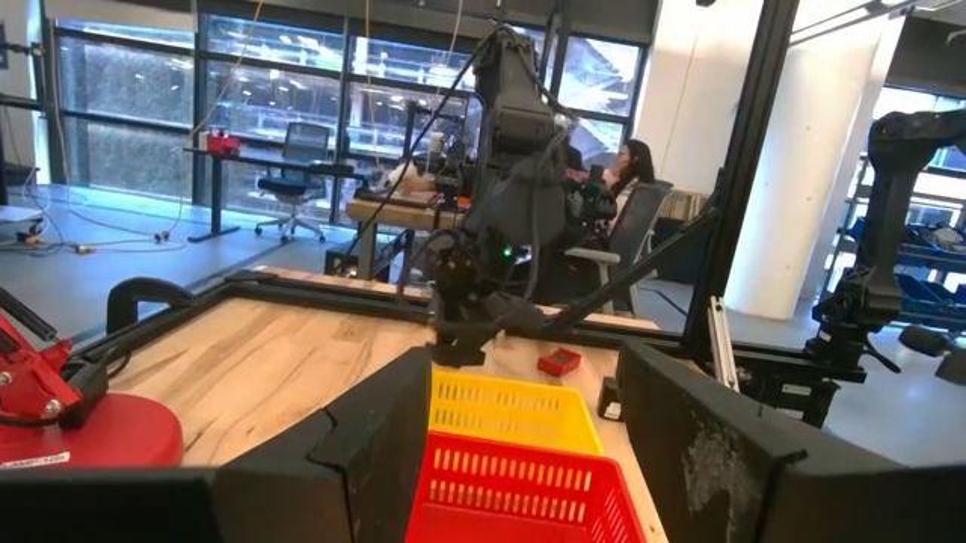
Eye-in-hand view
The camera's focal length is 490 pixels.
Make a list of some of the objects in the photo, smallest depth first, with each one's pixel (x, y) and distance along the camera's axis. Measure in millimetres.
1. red clamp: [32, 386], 319 mm
2. red plastic basket: [470, 489], 364 mm
3. yellow plastic basket: [462, 403], 467 mm
4. desk: [243, 371], 528 mm
5. small red box: [563, 361], 657 mm
6. desk: [409, 217], 2011 mm
7. office chair: [305, 142], 4257 mm
8. desk: [267, 159], 4312 mm

